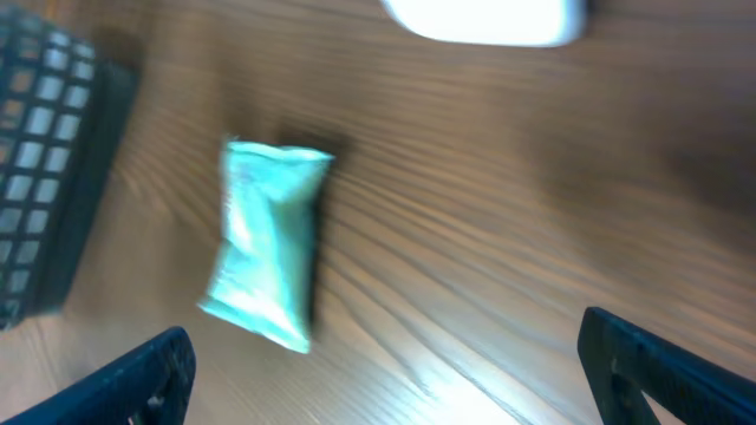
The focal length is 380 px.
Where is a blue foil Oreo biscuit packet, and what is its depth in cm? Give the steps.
Position in the image: (258, 293)
Edge pixels: (253, 331), (275, 147)
Apparent span = √((275 − 253)² + (331 − 147)²) = 185 px
Real span ≈ 11.6 cm
Depth = focal length × real span / apparent span = 380 × 11.6 / 185 = 23.8 cm
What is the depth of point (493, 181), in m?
0.191
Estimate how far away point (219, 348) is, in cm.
28.9
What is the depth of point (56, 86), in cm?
36.8
